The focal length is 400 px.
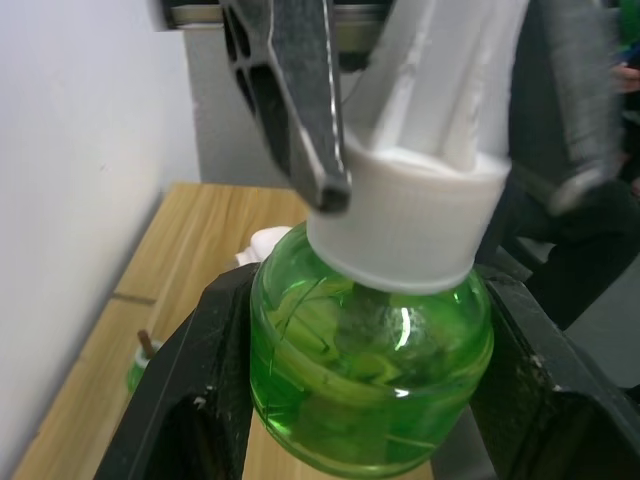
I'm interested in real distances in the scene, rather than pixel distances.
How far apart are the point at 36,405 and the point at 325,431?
1.060 feet

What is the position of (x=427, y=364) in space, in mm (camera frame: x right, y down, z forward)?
(17, 20, 62)

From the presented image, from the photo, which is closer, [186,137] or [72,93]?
[72,93]

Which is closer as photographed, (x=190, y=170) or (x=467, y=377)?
(x=467, y=377)

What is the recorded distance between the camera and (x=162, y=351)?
0.063m

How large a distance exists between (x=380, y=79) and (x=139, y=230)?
0.449m

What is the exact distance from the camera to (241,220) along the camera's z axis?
53.6 centimetres

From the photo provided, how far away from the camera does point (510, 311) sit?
6.8 cm

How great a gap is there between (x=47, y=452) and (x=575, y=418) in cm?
36.6

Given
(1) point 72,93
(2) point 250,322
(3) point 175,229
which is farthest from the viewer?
(3) point 175,229

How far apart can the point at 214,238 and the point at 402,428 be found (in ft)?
1.516

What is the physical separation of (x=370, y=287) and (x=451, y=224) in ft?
0.051

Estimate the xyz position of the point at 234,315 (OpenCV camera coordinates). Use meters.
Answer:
(-0.015, 0.013, 0.069)

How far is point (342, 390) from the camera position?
6.2 centimetres

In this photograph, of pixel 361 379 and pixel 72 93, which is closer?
pixel 361 379

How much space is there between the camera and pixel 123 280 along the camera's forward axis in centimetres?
42.1

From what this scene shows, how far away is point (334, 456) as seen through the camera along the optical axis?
0.070m

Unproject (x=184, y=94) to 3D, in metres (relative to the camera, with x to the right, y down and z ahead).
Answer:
(-0.203, -0.219, 0.592)

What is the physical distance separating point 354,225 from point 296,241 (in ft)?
0.055

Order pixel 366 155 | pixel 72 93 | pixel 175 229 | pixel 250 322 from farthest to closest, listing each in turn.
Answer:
pixel 175 229 → pixel 72 93 → pixel 250 322 → pixel 366 155

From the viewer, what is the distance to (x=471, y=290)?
0.066 m

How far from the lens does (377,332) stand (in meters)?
0.061

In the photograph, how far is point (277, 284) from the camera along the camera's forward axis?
6.7 cm
